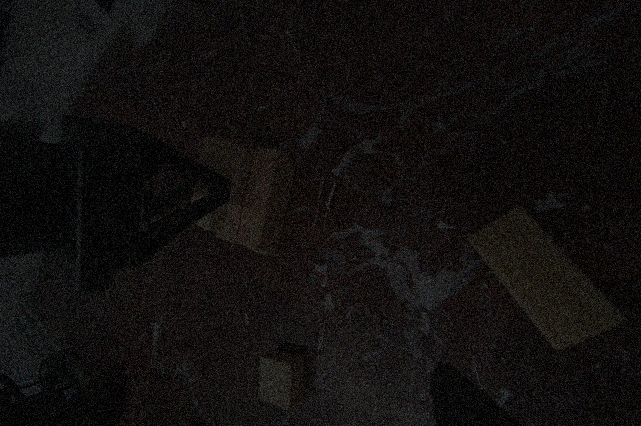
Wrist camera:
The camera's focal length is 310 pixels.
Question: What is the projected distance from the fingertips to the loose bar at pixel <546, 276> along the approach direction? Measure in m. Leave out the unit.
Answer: 0.055

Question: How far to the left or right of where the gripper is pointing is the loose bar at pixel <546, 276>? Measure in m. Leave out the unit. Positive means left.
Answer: -0.134

